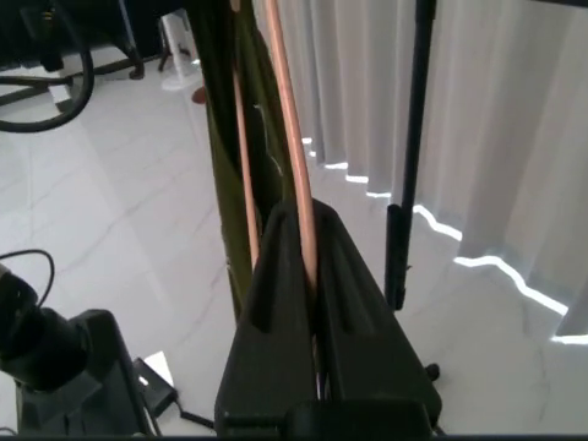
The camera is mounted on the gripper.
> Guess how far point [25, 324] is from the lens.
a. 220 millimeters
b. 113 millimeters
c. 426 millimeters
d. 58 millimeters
c.
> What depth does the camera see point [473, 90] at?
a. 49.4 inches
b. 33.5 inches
a.
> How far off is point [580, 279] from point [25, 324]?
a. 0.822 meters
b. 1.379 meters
b.
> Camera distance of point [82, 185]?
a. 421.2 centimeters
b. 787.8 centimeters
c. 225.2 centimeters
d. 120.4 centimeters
c.
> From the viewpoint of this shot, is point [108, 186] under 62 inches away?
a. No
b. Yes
a.
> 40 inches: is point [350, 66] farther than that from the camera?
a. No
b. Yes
b.
